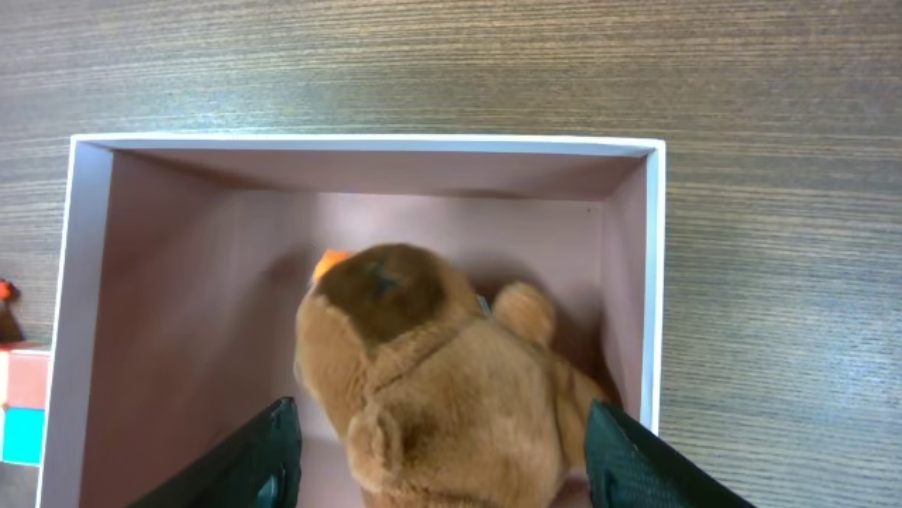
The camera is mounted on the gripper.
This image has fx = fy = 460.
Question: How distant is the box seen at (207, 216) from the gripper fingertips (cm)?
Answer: 17.7 cm

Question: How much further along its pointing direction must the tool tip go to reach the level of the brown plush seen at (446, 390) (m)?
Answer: 0.026 m

